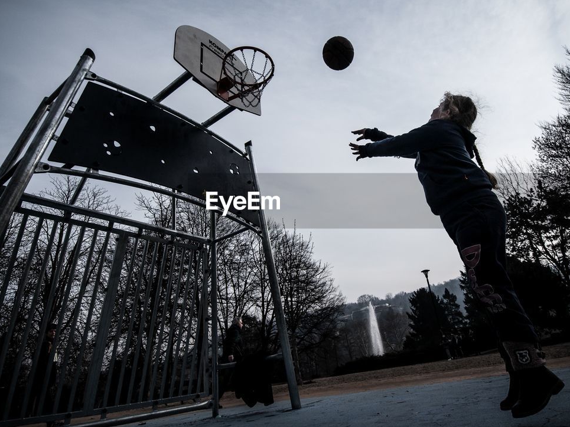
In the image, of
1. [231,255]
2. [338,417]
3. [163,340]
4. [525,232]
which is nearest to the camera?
[338,417]

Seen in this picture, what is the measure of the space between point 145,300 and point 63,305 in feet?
1.84

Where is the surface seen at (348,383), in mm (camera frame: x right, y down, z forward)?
(2666, 6979, 13776)

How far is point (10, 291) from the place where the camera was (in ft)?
8.24

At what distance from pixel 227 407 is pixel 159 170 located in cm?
665

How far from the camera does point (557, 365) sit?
776 cm

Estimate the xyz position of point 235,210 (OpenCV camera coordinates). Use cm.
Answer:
(-55, -4, 372)

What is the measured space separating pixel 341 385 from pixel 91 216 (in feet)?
42.1

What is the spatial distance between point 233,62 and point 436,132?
4172 mm

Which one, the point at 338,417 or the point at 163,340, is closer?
the point at 338,417

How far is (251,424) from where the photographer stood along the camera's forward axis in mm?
2439

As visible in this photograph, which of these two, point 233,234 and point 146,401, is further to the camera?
point 233,234

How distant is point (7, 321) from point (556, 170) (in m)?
20.5

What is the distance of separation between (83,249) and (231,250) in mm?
14951

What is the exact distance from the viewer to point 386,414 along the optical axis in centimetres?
208

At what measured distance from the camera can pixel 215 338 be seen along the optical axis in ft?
12.1

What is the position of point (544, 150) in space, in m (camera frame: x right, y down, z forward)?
(13.19, -3.21, 15.91)

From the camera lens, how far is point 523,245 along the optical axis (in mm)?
21754

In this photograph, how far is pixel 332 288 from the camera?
19.9 m

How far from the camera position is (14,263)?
2.19m

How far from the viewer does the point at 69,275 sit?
248 centimetres

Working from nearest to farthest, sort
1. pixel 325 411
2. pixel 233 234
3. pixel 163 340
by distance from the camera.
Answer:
pixel 325 411
pixel 163 340
pixel 233 234

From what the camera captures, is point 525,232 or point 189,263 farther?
point 525,232
